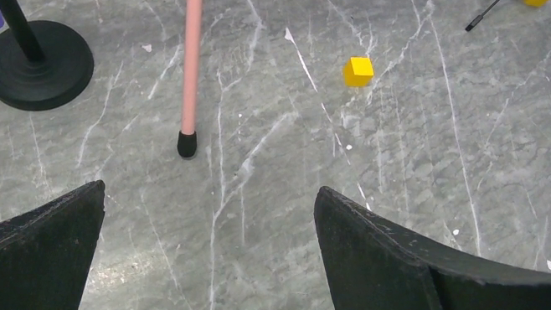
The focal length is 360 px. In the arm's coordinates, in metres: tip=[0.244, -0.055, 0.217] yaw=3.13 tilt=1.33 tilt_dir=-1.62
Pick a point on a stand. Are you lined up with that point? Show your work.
Stand: at (38, 62)
Where the gripper would land if lowered straight down: (187, 263)
Gap right in the picture ~ -0.167 m
Gap up in the picture ~ 0.193 m
Picture right, in the arm's axes = (cos(yaw), sin(yaw)) = (cos(3.13), sin(3.13)) = (-1.000, 0.012)
Picture up, in the arm's axes = (-sin(yaw), cos(yaw)) = (-0.012, -1.000)
Move = gap right * picture right + gap up * picture up = -0.167 * (-1.000, 0.012) + 0.193 * (-0.012, -1.000) = (0.165, -0.195) m
Target = tip + move = (0.244, -0.055) + (0.165, -0.195) = (0.409, -0.250) m
Length of the move = sqrt(0.165**2 + (-0.195)**2) = 0.255 m
Lined up (within 0.02 m)? 0.255 >= 0.02, so no
